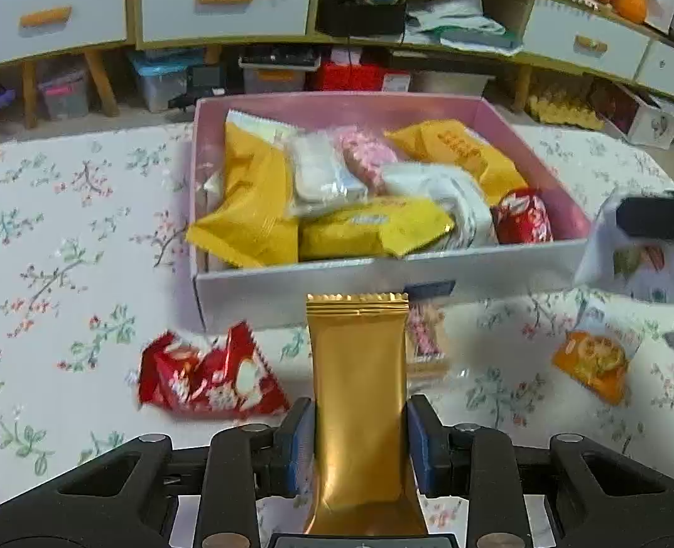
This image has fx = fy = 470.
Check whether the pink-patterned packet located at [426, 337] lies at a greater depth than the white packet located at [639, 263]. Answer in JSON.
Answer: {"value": true}
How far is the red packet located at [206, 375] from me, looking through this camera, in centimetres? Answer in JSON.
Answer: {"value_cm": 20.0}
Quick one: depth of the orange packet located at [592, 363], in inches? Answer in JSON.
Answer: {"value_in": 9.7}
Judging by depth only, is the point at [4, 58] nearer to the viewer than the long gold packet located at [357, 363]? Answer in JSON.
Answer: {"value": false}
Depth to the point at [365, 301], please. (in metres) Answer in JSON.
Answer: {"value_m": 0.178}
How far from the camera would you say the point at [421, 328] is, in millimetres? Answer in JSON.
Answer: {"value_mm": 243}
